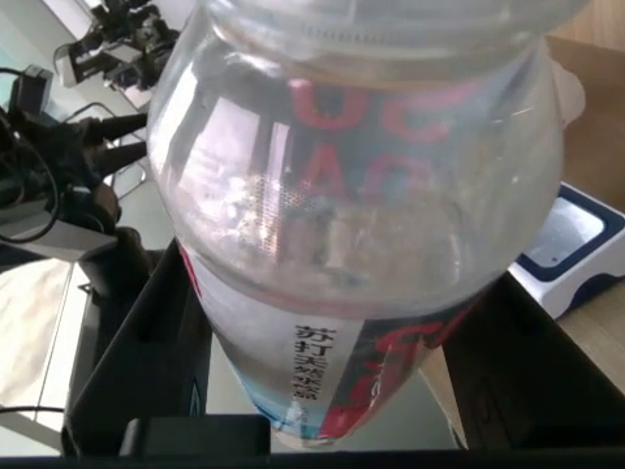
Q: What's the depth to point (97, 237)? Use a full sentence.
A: The distance from the camera to point (97, 237) is 49.3 centimetres.
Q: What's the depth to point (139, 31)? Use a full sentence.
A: The distance from the camera to point (139, 31) is 180.5 centimetres.
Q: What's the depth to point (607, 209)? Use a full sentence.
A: The distance from the camera to point (607, 209) is 40.8 centimetres.
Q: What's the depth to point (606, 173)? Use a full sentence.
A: The distance from the camera to point (606, 173) is 52.7 centimetres.
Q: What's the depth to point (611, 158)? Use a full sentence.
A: The distance from the camera to point (611, 158) is 54.0 centimetres.
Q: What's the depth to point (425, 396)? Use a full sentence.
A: The distance from the camera to point (425, 396) is 43.8 centimetres.
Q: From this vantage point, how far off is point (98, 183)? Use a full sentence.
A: Point (98, 183) lies at roughly 47.8 centimetres from the camera.
